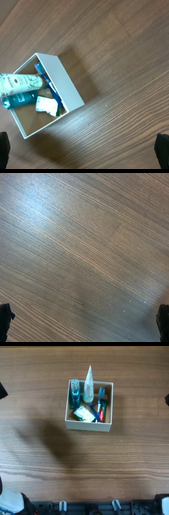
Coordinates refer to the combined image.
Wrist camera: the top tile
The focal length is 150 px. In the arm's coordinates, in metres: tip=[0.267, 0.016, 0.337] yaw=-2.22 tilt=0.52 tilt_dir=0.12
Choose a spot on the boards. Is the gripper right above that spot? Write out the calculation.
Boards: pixel (148, 70)
Where the gripper would land: (133, 89)
Gap right in the picture ~ 0.036 m
Gap up in the picture ~ 0.051 m
Picture right, in the arm's axes = (cos(yaw), sin(yaw)) = (cos(-2.22), sin(-2.22)) = (-0.605, -0.797)
Picture up, in the arm's axes = (-sin(yaw), cos(yaw)) = (0.797, -0.605)
Move = gap right * picture right + gap up * picture up = 0.036 * (-0.605, -0.797) + 0.051 * (0.797, -0.605) = (0.019, -0.060) m
New position = tip + move = (0.267, 0.016) + (0.019, -0.060) = (0.286, -0.044) m
Length of the move = sqrt(0.019**2 + (-0.060)**2) = 0.063 m
Lined up (within 0.02 m)? 0.063 >= 0.02, so no
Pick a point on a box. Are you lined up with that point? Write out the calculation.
Box: pixel (69, 85)
Where the gripper would land: (133, 89)
Gap right in the picture ~ -0.184 m
Gap up in the picture ~ 0.007 m
Picture right, in the arm's axes = (cos(yaw), sin(yaw)) = (cos(-2.22), sin(-2.22)) = (-0.605, -0.797)
Picture up, in the arm's axes = (-sin(yaw), cos(yaw)) = (0.797, -0.605)
Move = gap right * picture right + gap up * picture up = -0.184 * (-0.605, -0.797) + 0.007 * (0.797, -0.605) = (0.117, 0.142) m
New position = tip + move = (0.267, 0.016) + (0.117, 0.142) = (0.384, 0.158) m
Length of the move = sqrt(0.117**2 + 0.142**2) = 0.184 m
Lined up (within 0.02 m)? 0.184 >= 0.02, so no
